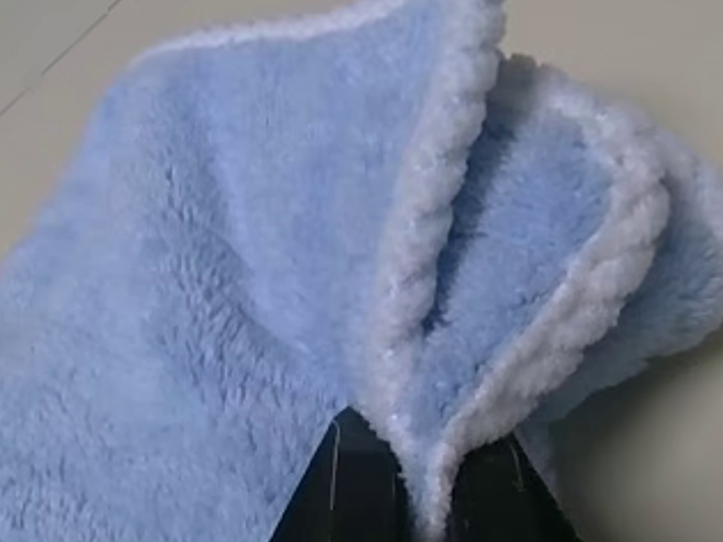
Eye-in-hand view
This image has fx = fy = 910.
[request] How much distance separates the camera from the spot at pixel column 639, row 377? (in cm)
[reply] 15.0 centimetres
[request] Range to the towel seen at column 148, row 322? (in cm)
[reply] 15.7 centimetres
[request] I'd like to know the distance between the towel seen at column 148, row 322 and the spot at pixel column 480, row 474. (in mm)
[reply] 75 millimetres
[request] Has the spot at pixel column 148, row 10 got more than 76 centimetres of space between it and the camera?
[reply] no
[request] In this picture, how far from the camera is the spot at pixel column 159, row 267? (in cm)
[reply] 15.9 centimetres
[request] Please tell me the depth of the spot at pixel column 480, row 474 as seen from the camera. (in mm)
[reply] 104 millimetres
